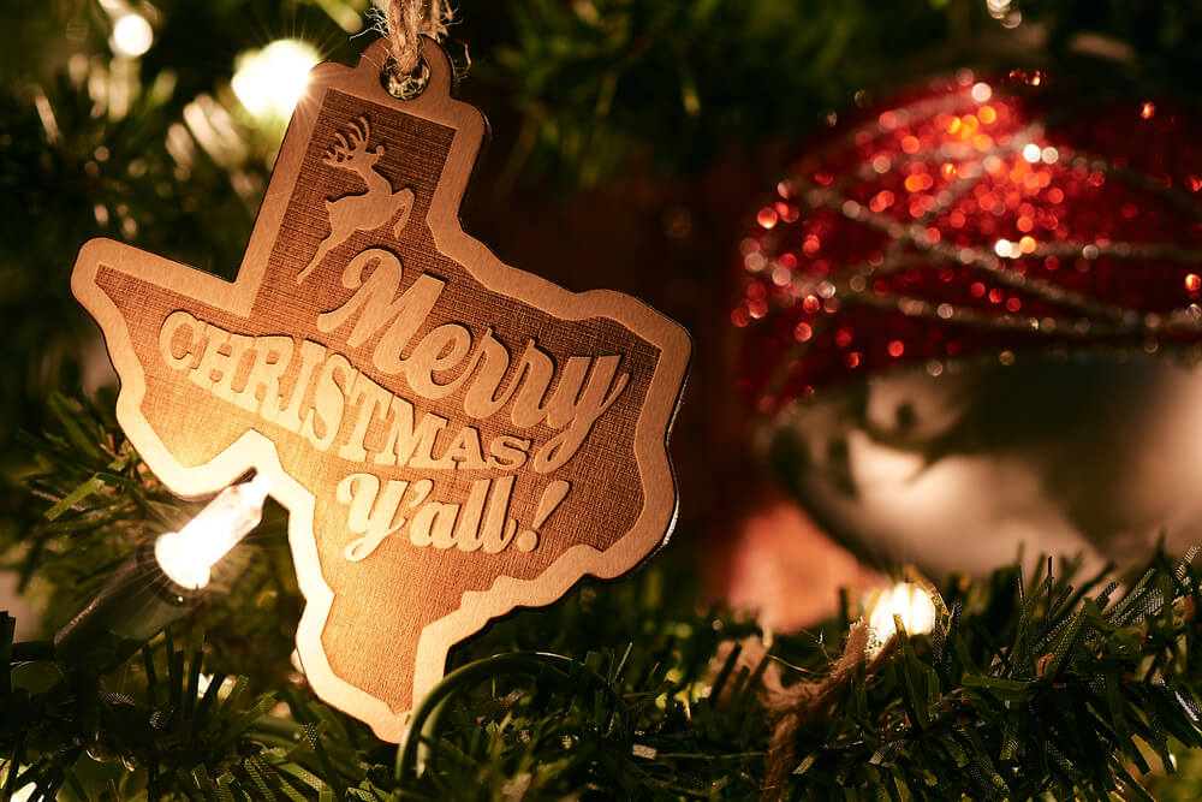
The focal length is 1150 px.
distance from the texas-shaped wooden ornament at pixel <399, 391> to the glowing light bulb at pixel <212, 533> is roughly 2.8 cm
The image puts the string light bulb at pixel <160, 582> at a depth of 13.7 cm.
The image puts the glowing light bulb at pixel <212, 533> at a depth of 13.9 cm.
